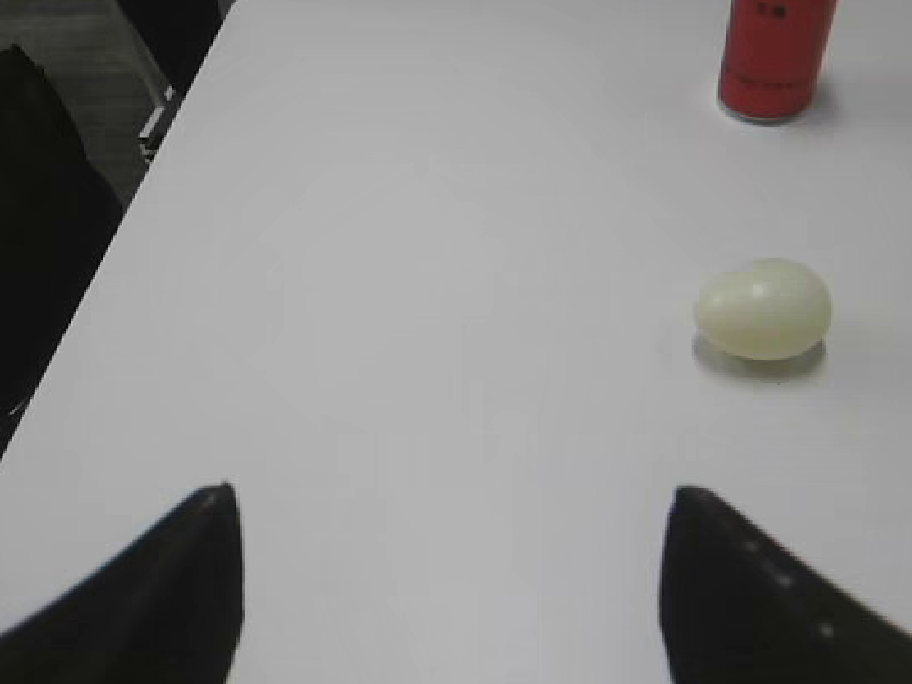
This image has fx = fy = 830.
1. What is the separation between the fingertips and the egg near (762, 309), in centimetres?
Approximately 27.1 cm
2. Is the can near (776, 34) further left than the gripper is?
No
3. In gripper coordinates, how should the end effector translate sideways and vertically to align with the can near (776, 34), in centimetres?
17.7 cm right, 6.0 cm up
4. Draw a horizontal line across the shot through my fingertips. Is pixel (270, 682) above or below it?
Below
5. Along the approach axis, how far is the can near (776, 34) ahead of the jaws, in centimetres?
Approximately 36.9 cm
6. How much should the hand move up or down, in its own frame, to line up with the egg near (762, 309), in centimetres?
4.4 cm down
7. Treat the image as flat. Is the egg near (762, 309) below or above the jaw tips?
Above
